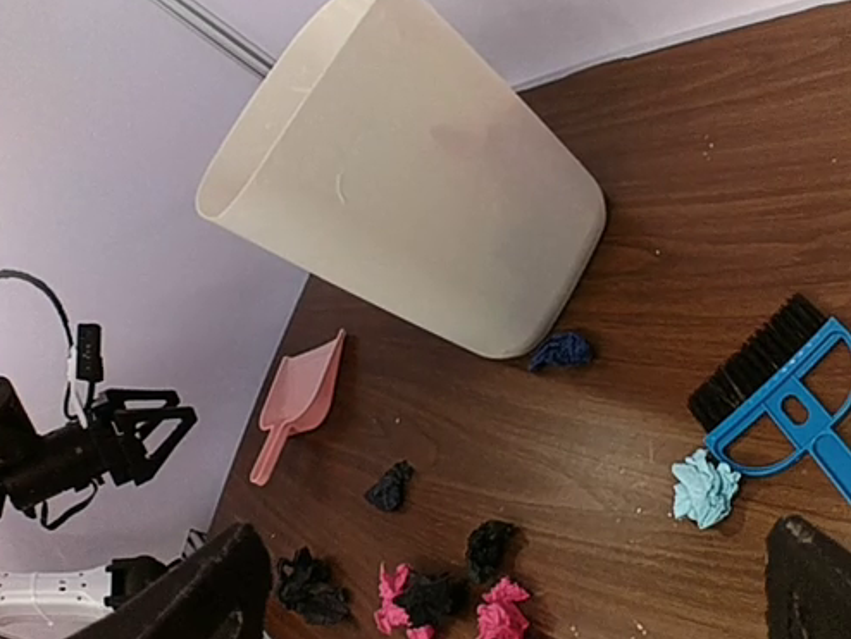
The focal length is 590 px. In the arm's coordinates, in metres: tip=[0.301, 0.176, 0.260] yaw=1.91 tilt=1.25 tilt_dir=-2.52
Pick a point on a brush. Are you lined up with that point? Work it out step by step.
Brush: pixel (753, 386)
Where the gripper would land if it went straight down: (830, 601)
Offset right in the picture ≈ -0.015 m
Offset up in the picture ≈ 0.135 m
Picture right, in the arm's axes = (cos(yaw), sin(yaw)) = (cos(1.91), sin(1.91)) = (-0.333, 0.943)
Picture up, in the arm's axes = (-sin(yaw), cos(yaw)) = (-0.943, -0.333)
Move = offset right × picture right + offset up × picture up = -0.015 × (-0.333, 0.943) + 0.135 × (-0.943, -0.333) = (-0.122, -0.059) m
Goal = tip + move = (0.301, 0.176) + (-0.122, -0.059) = (0.179, 0.117) m
Length of the move = √((-0.122)² + (-0.059)²) = 0.136 m
Lined up (within 0.02 m)? 0.136 ≥ 0.02, so no
